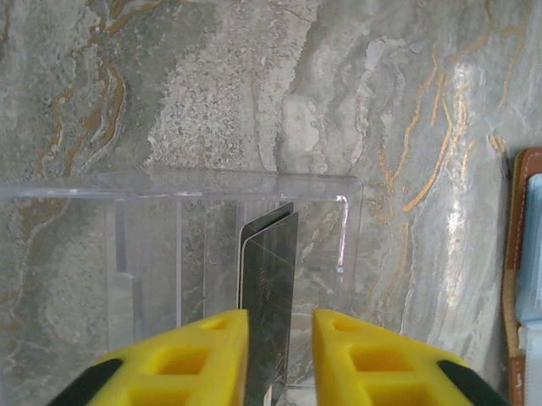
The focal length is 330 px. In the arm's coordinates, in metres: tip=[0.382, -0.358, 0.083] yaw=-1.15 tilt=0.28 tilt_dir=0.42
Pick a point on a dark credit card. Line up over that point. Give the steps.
Dark credit card: at (271, 280)
Where the gripper would land: (279, 288)
Gap right in the image ≈ -0.004 m
Gap up in the image ≈ 0.004 m
Image right, in the arm's axes = (cos(yaw), sin(yaw)) = (cos(-1.15), sin(-1.15)) = (0.408, -0.913)
Image up, in the arm's axes = (-sin(yaw), cos(yaw)) = (0.913, 0.408)
Move = gap right × image right + gap up × image up = -0.004 × (0.408, -0.913) + 0.004 × (0.913, 0.408) = (0.002, 0.005) m
Goal = tip + move = (0.382, -0.358) + (0.002, 0.005) = (0.384, -0.353) m
Length of the move = √(0.002² + 0.005²) = 0.005 m
Lined up to begin with (within 0.02 m)? 0.005 < 0.02, so yes
